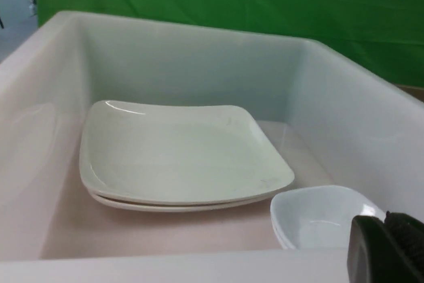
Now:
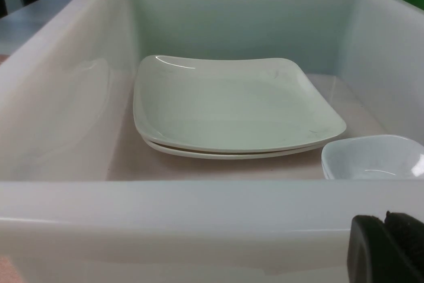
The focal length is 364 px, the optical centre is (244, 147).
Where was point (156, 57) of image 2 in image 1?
[106, 102]
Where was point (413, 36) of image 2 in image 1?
[354, 92]
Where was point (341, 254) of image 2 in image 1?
out of view
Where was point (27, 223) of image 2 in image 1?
out of view
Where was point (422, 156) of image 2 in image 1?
[365, 207]
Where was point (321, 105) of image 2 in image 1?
[271, 154]
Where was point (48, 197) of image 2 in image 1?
out of view
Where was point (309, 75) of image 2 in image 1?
[260, 123]
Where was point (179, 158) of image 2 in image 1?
[126, 210]
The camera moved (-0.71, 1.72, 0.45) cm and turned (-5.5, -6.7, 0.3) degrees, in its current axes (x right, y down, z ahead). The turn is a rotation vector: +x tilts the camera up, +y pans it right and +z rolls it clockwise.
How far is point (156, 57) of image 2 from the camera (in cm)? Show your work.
Match in image 1: (106, 102)
Lens distortion: small
With the camera's turn undone = (106, 102) rotated by (5.5, 6.7, -0.3) degrees = (151, 69)
Shift in y = 69 - 57 = 12 px
Pixels from centre = 69 - 147 = -78 px
Depth = (focal length · move down - pixels from centre · move ahead) / shift = (364 · 1.72 - (-78) · 0.45) / 12 = (626.08 - (-35.1)) / 12 = 661.18 / 12 = 55.1 cm
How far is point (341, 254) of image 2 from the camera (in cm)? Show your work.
Match in image 1: out of view, so can't triangulate
Depth by eye ≈ 13.2 cm
